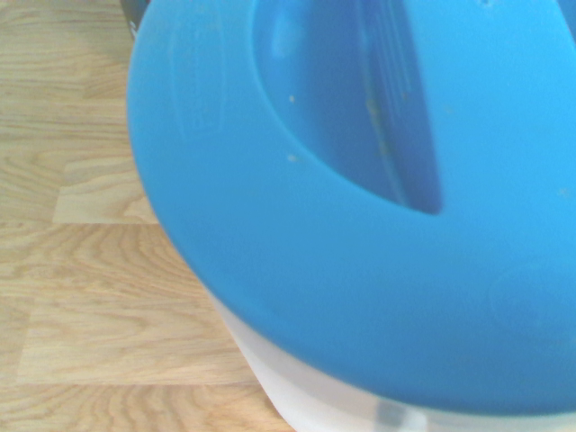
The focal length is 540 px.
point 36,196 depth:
0.36 m
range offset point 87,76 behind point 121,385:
0.10 m
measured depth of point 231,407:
0.30 m
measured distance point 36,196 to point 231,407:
0.19 m
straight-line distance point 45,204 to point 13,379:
0.11 m
